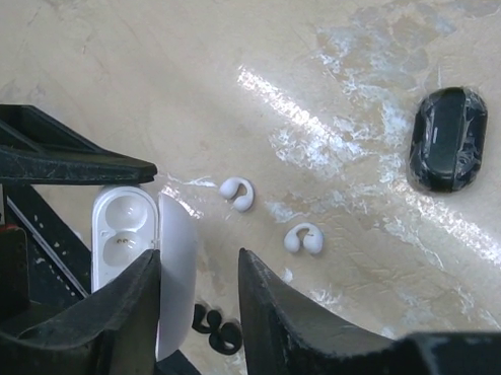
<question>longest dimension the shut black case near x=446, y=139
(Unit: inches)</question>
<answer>Somewhere around 2.6 in.</answer>
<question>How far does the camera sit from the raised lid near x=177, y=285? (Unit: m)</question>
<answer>The depth is 0.139 m.</answer>
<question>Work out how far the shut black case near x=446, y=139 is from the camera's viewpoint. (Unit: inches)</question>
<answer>9.5 in, roughly.</answer>
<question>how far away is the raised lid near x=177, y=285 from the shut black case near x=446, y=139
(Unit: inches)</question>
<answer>Roughly 7.9 in in a straight line.</answer>
